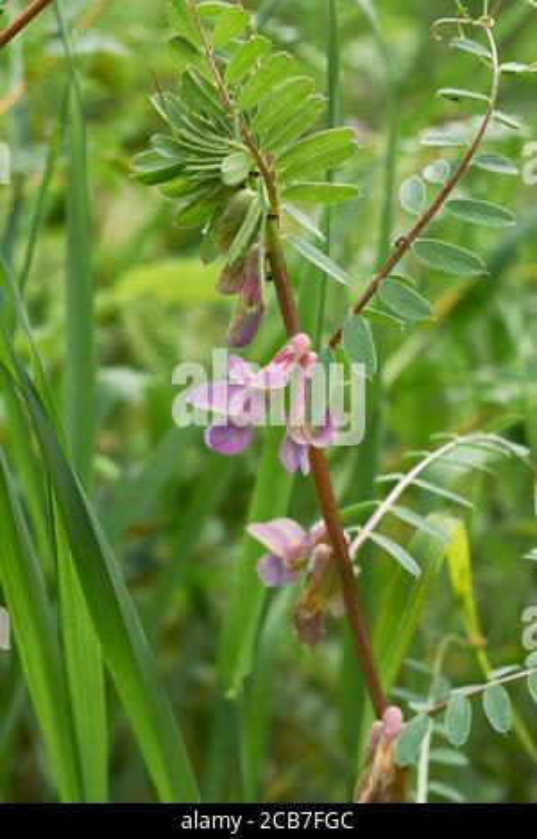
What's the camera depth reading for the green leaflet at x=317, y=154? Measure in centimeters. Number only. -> 34.5
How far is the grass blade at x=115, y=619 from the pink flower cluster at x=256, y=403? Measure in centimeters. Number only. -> 5.5
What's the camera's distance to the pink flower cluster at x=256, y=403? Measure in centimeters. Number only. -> 33.5
